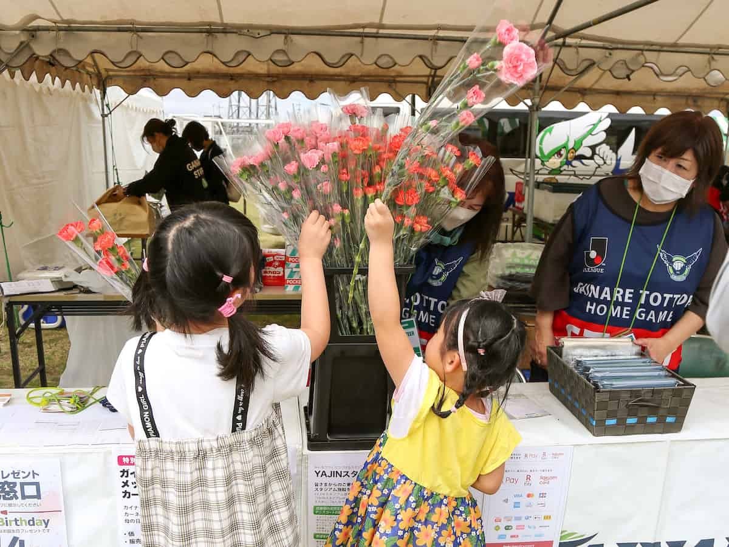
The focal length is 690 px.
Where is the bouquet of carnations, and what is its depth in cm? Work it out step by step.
Pixel: (384, 163)
Opposite edges: (279, 230), (547, 50)
Span in the image = √((547 - 279)² + (230 - 50)²) = 323 px
True span ≈ 64.6 cm
Distance = focal length × true span / span in the image = 690 × 64.6 / 323 = 138.0 cm
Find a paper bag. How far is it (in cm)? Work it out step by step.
Pixel: (125, 213)
Opposite edges: (98, 198), (154, 230)
Span in the image = √((154 - 98)² + (230 - 198)²) = 64 px
True span ≈ 28.9 cm
Distance = focal length × true span / span in the image = 690 × 28.9 / 64 = 311.6 cm
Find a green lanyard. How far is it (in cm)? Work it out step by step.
Pixel: (624, 264)
Opposite edges: (604, 334), (677, 204)
Span in the image = √((677 - 604)² + (334 - 204)²) = 149 px
True span ≈ 39.7 cm
Distance = focal length × true span / span in the image = 690 × 39.7 / 149 = 183.8 cm
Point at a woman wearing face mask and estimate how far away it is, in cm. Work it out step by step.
Pixel: (458, 250)
Opposite edges: (421, 345), (497, 151)
Span in the image = √((497 - 421)² + (345 - 151)²) = 208 px
True span ≈ 59.4 cm
Distance = focal length × true span / span in the image = 690 × 59.4 / 208 = 197.0 cm
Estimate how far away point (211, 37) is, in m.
2.809
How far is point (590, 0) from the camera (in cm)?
249.8
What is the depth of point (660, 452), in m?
1.557
